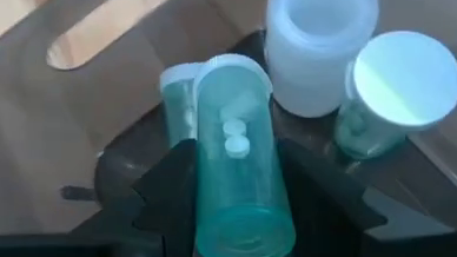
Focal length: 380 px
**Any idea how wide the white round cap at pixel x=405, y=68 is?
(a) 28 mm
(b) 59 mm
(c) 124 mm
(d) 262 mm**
a

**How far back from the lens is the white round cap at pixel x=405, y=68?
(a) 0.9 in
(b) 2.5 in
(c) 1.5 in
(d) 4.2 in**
d

